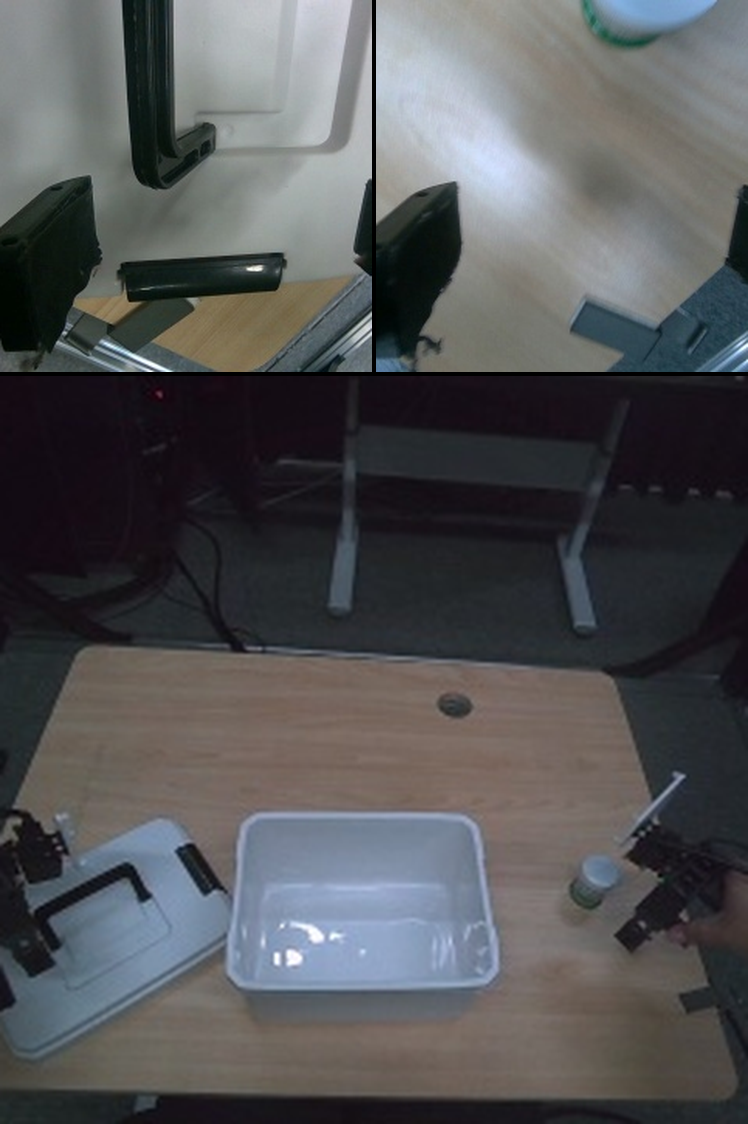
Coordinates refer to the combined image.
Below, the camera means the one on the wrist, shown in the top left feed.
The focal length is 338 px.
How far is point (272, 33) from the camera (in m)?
0.112
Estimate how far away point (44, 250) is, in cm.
6.9
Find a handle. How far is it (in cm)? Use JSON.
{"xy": [154, 99], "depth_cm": 7.4}
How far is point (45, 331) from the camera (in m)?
0.069
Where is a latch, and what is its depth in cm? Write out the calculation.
Pixel: (200, 276)
Edge pixels: (123, 282), (283, 272)
Span in the image = √((283 − 123)² + (282 − 272)²) = 160 px
Physical span ≈ 6.6 cm
Distance from the camera = focal length × physical span ÷ span in the image = 338 × 6.6 ÷ 160 = 13.9 cm
